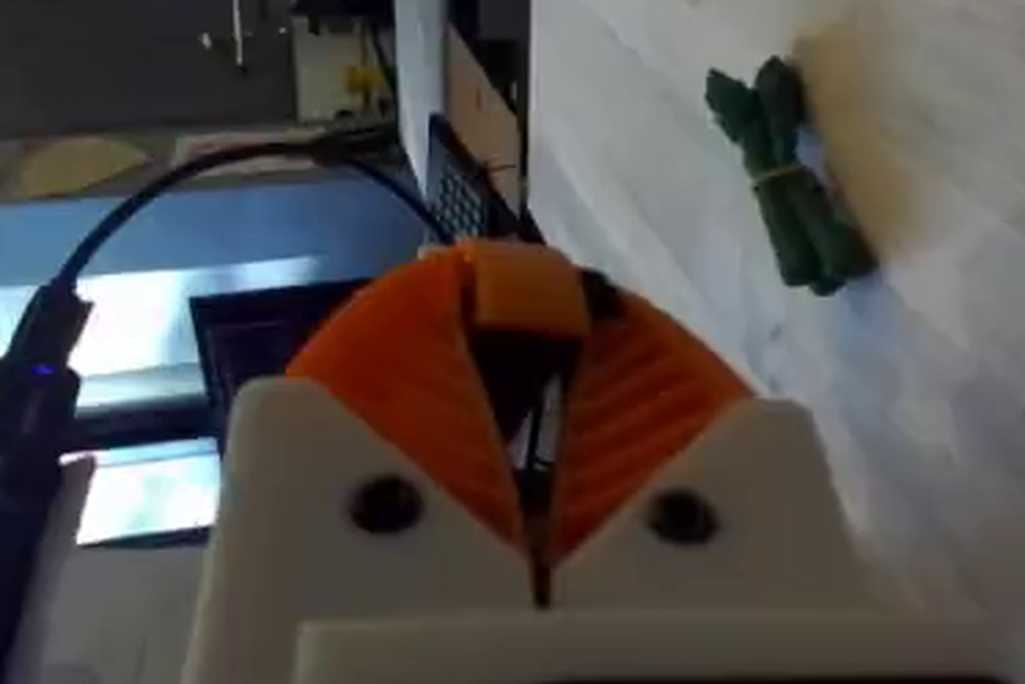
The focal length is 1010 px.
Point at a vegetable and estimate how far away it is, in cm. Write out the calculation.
Pixel: (795, 185)
Endpoints: (750, 80), (834, 289)
Size in pixels = sqrt((834 - 750)**2 + (289 - 80)**2) = 225 px
Physical size ~ 8.7 cm
Depth = focal length * physical size / size in pixels = 1010 * 8.7 / 225 = 39.1 cm
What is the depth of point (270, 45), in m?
4.587
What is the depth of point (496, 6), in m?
1.143
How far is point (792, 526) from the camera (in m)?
0.143
